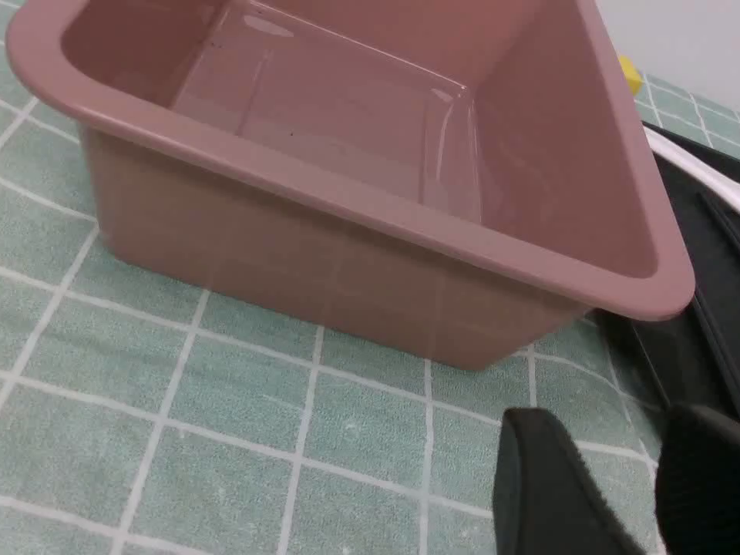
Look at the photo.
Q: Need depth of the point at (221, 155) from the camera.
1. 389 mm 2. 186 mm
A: 2. 186 mm
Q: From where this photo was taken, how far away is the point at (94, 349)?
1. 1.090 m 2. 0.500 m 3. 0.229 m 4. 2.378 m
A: 3. 0.229 m
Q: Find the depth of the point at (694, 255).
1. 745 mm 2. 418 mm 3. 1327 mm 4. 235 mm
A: 2. 418 mm
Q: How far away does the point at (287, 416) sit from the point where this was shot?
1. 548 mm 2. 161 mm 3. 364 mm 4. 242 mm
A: 4. 242 mm
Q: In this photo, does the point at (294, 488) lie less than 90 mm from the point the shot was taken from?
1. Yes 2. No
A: 2. No
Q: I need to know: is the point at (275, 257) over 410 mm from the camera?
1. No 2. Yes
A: 1. No
